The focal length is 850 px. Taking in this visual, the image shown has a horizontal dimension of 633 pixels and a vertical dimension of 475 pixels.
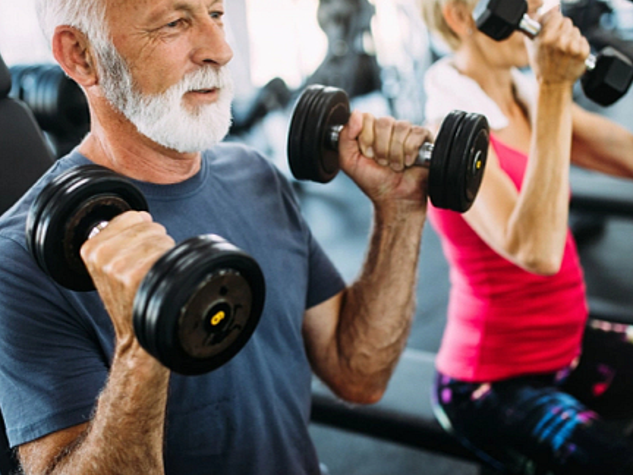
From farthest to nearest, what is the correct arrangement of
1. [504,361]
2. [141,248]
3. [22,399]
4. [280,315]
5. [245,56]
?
[245,56]
[504,361]
[280,315]
[22,399]
[141,248]

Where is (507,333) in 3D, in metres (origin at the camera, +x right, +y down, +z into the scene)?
(0.33, 0.17, 1.49)

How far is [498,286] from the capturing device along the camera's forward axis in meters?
1.50

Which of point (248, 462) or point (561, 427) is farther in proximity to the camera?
point (561, 427)

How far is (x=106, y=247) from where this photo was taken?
30.5 inches

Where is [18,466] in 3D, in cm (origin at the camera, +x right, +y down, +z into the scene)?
(-36, 27, 103)

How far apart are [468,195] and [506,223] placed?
0.90 ft

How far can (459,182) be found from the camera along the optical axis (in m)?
1.11

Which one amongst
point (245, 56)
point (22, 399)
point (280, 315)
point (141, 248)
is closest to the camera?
point (141, 248)

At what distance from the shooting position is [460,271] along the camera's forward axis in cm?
155

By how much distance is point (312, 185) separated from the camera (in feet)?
16.8

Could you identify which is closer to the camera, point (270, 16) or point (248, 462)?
point (248, 462)

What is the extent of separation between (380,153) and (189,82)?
11.0 inches

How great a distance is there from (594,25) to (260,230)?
2.63 m

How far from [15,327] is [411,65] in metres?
5.77

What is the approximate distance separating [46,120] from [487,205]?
848 millimetres

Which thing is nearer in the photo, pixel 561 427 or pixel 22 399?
pixel 22 399

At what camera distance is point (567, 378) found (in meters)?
1.56

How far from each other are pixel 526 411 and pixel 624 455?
0.56 feet

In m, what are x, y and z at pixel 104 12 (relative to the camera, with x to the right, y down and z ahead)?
(-0.26, -0.28, 1.06)

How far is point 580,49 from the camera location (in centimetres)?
130

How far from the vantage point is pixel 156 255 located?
29.6 inches

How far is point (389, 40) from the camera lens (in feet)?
24.8
